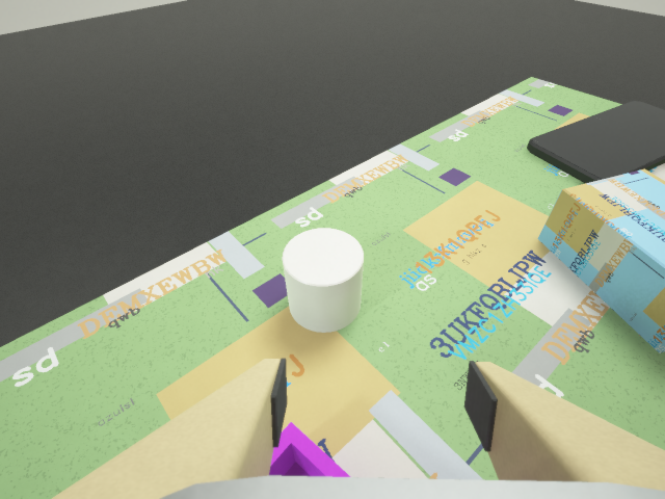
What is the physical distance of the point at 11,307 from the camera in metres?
1.208

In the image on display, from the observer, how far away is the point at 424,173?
0.925 feet

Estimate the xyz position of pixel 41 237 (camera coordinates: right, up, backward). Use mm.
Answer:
(-1079, 44, -1437)

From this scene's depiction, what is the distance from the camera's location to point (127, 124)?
2.068m

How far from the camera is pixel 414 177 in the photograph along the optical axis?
10.96 inches

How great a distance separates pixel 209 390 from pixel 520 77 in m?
2.850

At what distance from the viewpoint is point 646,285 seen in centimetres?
17.4

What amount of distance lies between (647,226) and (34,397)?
0.936 feet

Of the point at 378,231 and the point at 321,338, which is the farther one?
the point at 378,231

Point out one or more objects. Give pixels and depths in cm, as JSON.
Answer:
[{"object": "box", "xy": [616, 245], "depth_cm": 18.3}, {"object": "cylinder", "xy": [323, 279], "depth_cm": 16.4}, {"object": "phone", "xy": [606, 142], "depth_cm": 29.3}]

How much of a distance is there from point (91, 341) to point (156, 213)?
1475mm

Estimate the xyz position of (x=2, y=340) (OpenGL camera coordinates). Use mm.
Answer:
(-955, -263, -1123)

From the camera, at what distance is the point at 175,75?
2550 millimetres

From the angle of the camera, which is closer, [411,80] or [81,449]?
[81,449]

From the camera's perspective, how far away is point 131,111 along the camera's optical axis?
217.4 cm

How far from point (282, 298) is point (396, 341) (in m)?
0.062

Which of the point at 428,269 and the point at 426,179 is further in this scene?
the point at 426,179

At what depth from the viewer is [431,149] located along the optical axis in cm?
30.6
